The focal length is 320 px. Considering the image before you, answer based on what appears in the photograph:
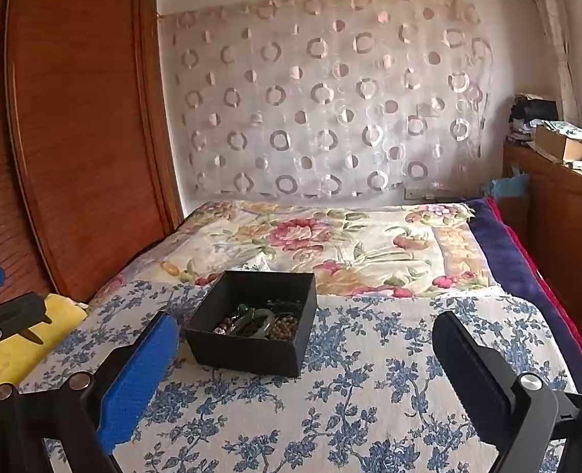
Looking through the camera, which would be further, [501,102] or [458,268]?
[501,102]

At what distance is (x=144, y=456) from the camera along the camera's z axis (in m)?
0.227

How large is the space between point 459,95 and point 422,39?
0.449 meters

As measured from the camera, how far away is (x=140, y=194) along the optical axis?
1.304 m

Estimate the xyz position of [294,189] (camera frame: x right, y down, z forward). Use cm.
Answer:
(2.7, -34.0, 229.4)

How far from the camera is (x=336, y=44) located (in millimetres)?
1795

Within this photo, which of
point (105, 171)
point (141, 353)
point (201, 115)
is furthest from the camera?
point (201, 115)

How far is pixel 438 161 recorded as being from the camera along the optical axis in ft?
6.405

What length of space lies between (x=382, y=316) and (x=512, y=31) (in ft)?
7.593

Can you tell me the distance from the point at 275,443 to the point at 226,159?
2.246m

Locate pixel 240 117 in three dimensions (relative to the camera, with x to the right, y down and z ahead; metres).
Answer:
(-0.370, -0.856, 2.144)

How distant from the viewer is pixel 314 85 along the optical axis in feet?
6.388

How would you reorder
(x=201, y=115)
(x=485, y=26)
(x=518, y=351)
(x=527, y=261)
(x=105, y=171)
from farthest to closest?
1. (x=201, y=115)
2. (x=485, y=26)
3. (x=105, y=171)
4. (x=527, y=261)
5. (x=518, y=351)

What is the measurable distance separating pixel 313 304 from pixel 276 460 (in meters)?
0.208

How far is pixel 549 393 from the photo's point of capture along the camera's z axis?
54 mm

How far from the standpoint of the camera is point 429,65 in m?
1.702

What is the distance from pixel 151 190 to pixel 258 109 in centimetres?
107.5

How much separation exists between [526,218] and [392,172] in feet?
3.208

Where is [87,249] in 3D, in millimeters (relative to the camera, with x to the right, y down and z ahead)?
(-755, 52, 990)

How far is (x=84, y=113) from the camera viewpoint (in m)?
0.922

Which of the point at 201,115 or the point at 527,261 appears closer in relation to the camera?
the point at 527,261

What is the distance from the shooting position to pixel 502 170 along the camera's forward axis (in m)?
1.851

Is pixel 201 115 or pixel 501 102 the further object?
pixel 201 115
